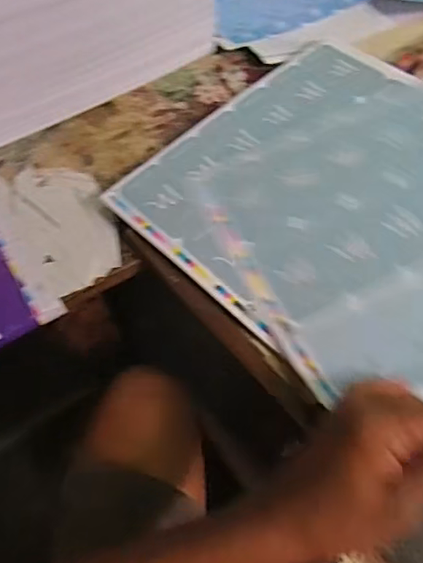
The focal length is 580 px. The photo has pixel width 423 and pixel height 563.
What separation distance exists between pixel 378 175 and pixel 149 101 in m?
0.291

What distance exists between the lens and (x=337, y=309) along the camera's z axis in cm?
49.0

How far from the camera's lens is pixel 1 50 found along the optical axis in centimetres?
55.2

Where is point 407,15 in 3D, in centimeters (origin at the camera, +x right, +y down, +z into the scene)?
(25.4, -34.8, 73.3)

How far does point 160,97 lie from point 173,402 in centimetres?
37.6

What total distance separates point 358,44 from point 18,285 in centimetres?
50.3

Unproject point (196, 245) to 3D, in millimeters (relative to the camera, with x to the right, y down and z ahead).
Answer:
(-14, -35, 536)

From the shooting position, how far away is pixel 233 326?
0.502 meters

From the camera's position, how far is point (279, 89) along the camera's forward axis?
643 millimetres

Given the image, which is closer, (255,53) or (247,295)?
(247,295)

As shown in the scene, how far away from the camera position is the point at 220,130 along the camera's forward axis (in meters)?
0.614

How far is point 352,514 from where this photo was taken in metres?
0.329

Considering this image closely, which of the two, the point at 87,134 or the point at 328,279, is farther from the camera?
the point at 87,134

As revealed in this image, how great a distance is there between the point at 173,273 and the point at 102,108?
0.867 feet

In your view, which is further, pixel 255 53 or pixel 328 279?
pixel 255 53

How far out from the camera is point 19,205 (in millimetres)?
602

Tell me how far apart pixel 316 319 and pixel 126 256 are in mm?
202

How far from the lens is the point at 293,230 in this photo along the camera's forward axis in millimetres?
542

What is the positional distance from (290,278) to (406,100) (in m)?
0.255

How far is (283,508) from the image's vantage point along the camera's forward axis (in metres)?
0.339

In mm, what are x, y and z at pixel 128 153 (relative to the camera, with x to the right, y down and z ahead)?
(-94, -146, 640)
